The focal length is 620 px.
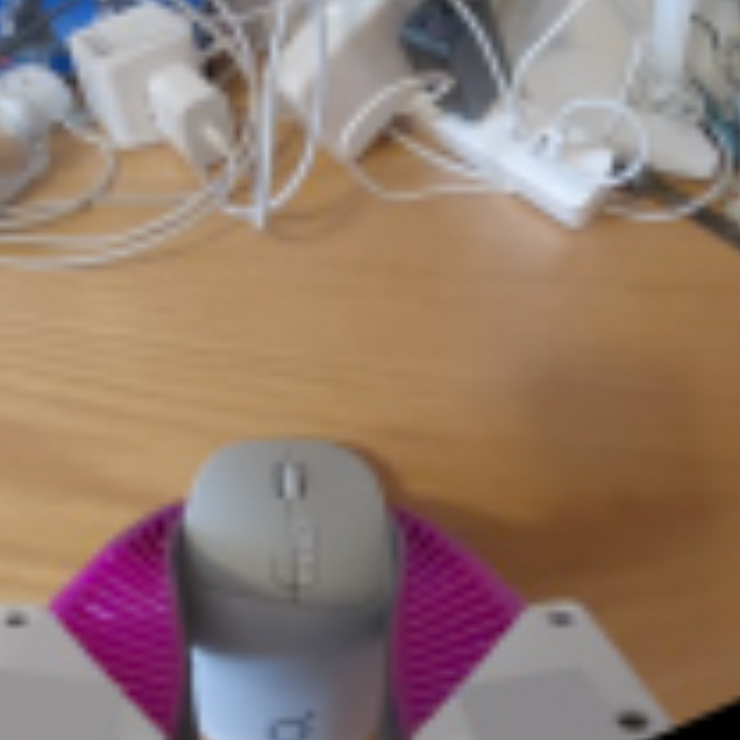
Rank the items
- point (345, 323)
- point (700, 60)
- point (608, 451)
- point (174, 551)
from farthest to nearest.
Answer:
point (700, 60)
point (345, 323)
point (608, 451)
point (174, 551)

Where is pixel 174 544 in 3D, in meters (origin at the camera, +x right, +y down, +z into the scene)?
(-0.042, 0.040, 0.131)

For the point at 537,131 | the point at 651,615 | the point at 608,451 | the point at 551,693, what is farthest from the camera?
the point at 537,131

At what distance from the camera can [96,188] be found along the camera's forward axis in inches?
11.37

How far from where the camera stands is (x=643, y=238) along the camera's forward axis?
1.063 ft

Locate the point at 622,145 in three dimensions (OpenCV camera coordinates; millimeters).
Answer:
(158, -128, 339)

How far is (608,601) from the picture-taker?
0.668 feet

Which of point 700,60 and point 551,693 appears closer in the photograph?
point 551,693

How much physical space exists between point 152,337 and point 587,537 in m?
0.19

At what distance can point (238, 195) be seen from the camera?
29.8 cm

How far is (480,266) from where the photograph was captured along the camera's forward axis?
0.29m

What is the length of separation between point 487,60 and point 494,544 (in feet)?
0.68

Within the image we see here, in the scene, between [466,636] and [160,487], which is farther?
[160,487]

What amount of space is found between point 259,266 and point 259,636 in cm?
18.5

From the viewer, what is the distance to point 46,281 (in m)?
0.26

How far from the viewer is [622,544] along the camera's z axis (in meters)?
0.22

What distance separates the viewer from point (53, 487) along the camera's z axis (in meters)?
0.20

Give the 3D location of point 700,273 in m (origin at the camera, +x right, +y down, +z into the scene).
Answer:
(0.189, -0.046, 0.314)

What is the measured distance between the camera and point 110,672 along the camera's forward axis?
0.09m

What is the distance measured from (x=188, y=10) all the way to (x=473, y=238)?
0.21 metres

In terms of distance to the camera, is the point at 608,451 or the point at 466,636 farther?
the point at 608,451

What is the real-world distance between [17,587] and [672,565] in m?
0.24

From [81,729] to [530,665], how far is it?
0.229 feet
